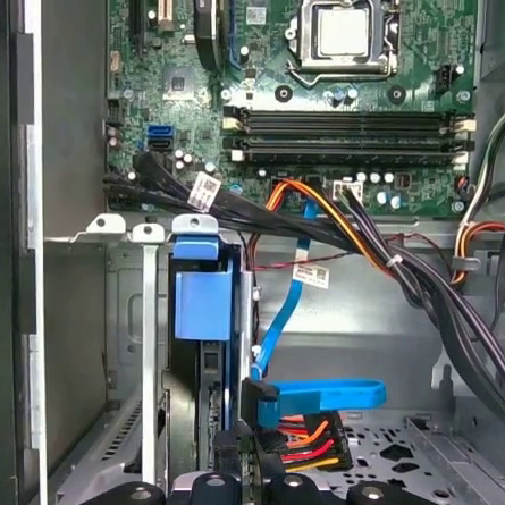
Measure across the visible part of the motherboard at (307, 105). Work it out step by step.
Real span ≈ 24.2 cm
Endpoints: (109, 101), (472, 109)
Apparent span = √((472 - 109)² + (109 - 101)²) = 363 px
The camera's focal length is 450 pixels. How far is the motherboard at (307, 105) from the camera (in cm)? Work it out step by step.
Depth = focal length × real span / apparent span = 450 × 24.2 / 363 = 30.0 cm
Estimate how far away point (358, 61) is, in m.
0.29
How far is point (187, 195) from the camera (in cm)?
24.7
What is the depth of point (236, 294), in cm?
18.6
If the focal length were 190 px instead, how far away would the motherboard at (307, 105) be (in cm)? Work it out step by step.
Depth = focal length × real span / apparent span = 190 × 24.2 / 363 = 12.7 cm
